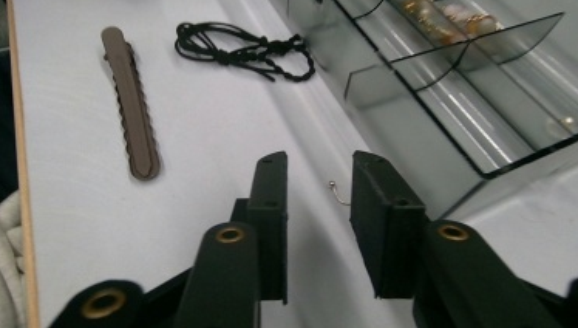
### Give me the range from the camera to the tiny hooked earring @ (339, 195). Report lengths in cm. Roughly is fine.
13 cm

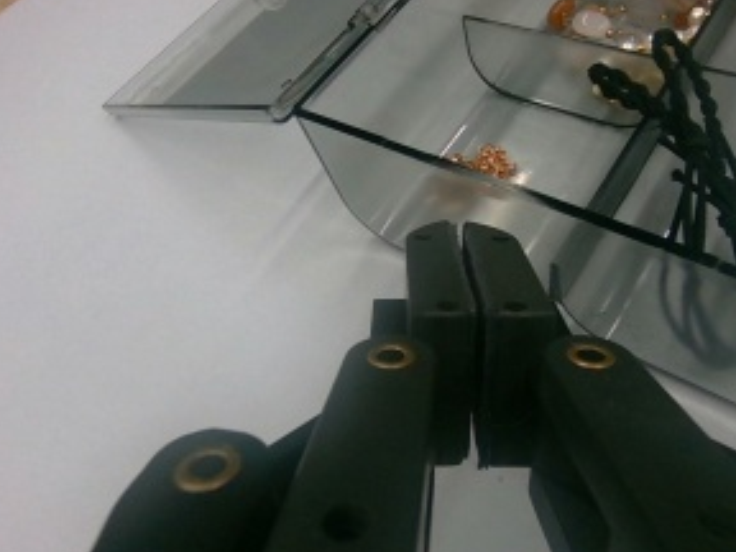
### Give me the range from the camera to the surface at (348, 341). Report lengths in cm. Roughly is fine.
14 cm

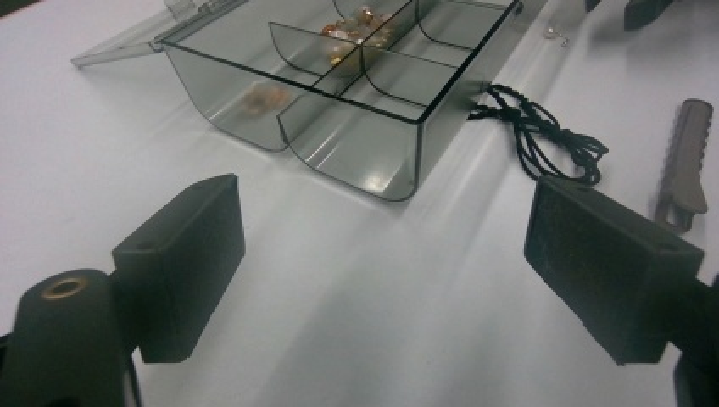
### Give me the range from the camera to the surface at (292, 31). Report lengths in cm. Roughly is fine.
19 cm

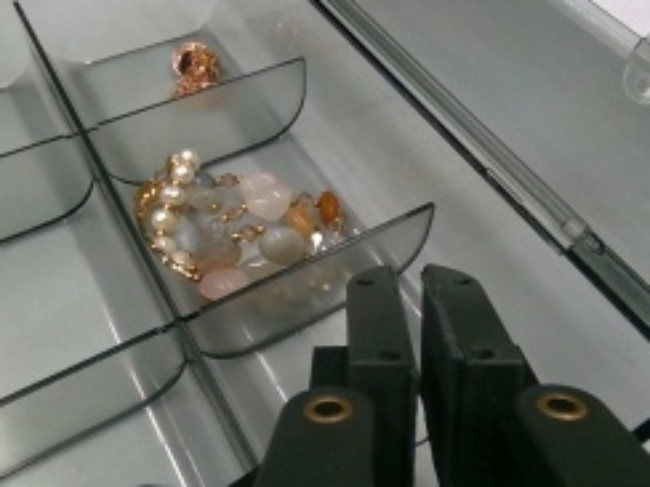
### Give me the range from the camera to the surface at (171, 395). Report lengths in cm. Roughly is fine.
12 cm

